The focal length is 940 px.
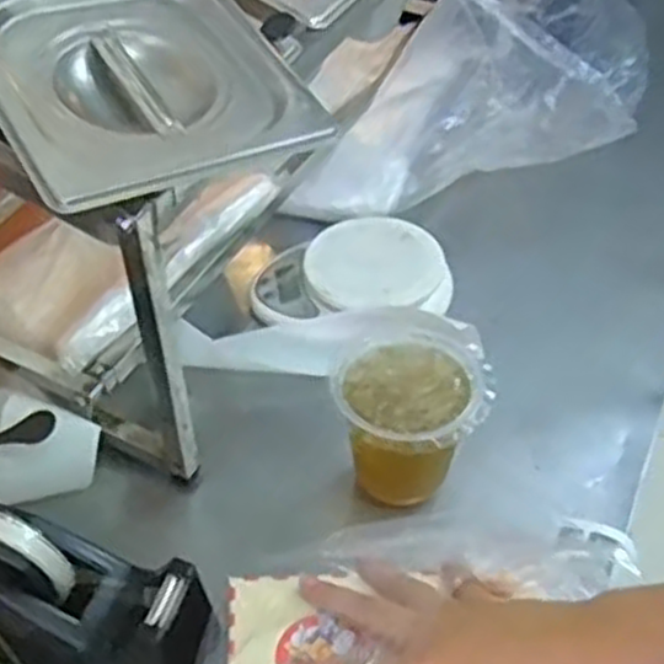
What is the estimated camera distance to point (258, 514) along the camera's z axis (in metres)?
0.611

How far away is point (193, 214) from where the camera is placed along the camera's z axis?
2.217ft

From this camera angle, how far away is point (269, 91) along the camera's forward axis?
20.95 inches

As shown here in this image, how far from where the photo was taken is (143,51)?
53.7 cm

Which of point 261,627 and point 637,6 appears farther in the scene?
point 637,6

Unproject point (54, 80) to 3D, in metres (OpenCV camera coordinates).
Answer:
(-0.148, -0.134, 0.507)

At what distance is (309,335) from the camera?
0.706 meters

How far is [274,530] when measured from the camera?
1.979ft

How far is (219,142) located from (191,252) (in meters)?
0.170

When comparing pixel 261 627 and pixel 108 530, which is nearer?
pixel 261 627

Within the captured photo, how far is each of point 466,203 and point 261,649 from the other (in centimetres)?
44.6

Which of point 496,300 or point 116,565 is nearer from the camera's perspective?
point 116,565

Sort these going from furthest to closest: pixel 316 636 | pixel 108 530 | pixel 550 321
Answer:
pixel 550 321, pixel 108 530, pixel 316 636

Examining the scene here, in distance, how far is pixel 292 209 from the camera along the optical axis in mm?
821

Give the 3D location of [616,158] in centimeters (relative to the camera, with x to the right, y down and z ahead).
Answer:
(25.1, -15.3, 85.6)

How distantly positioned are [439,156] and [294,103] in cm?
35.0

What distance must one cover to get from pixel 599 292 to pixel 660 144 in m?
0.186

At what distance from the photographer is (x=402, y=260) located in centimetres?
73.4

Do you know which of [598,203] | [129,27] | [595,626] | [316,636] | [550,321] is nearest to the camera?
[595,626]

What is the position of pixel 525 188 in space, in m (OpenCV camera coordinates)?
(0.167, -0.123, 0.831)

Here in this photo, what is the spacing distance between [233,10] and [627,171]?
0.427 meters

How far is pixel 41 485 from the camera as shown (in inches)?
23.63

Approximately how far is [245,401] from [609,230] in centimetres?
35.2
